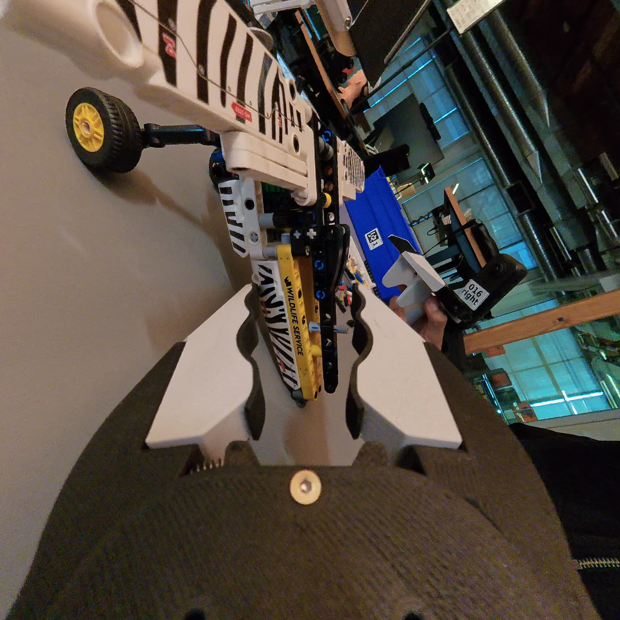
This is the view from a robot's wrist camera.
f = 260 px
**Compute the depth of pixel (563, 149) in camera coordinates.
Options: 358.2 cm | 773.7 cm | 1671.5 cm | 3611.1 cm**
358.2 cm

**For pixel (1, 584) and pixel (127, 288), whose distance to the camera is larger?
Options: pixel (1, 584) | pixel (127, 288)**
pixel (127, 288)

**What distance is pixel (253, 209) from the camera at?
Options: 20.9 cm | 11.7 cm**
11.7 cm

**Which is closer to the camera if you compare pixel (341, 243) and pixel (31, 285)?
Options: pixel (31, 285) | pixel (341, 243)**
pixel (31, 285)

